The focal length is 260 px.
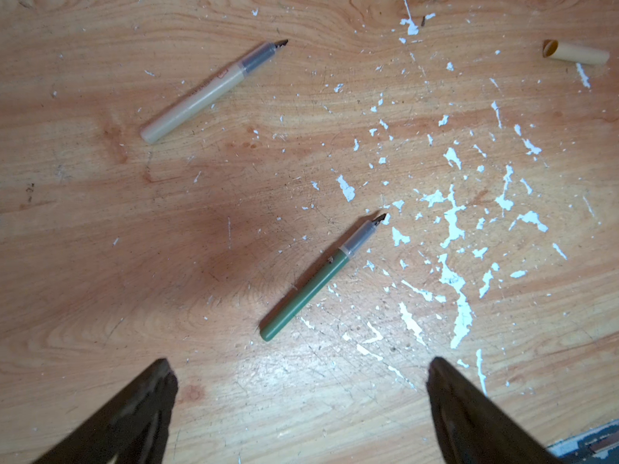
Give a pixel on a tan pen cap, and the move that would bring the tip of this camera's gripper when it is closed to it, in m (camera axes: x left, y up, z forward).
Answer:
[575, 52], offset (-0.246, 0.201, 0.148)

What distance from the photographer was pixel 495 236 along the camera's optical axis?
0.229m

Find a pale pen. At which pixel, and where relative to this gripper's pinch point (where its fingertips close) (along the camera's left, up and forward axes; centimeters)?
(207, 93), offset (6.5, 13.7, 7.6)

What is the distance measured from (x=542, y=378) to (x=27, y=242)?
15.76 inches

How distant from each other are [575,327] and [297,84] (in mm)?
308

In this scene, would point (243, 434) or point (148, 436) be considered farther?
point (243, 434)

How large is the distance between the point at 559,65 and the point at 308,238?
0.917 feet

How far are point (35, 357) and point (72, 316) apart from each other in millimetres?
31

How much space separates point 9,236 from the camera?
0.154 meters

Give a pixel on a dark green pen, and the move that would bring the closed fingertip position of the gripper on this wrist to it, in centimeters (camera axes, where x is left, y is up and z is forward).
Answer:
(321, 276), offset (-1.3, 1.8, 9.2)

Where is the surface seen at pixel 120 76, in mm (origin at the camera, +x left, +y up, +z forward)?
(130, 100, 168)

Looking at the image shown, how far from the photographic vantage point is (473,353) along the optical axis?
8.74 inches

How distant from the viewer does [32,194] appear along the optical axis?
0.514 ft

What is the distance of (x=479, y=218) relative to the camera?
0.226m

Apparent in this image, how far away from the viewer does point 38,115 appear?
15.8cm

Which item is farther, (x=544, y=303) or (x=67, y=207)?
(x=544, y=303)

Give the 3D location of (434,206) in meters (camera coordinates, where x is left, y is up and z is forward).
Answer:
(-0.101, 0.020, 0.217)

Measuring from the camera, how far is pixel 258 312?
18.6cm

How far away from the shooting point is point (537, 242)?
0.780 ft

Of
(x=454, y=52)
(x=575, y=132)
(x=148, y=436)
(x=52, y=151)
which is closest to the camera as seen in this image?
(x=148, y=436)
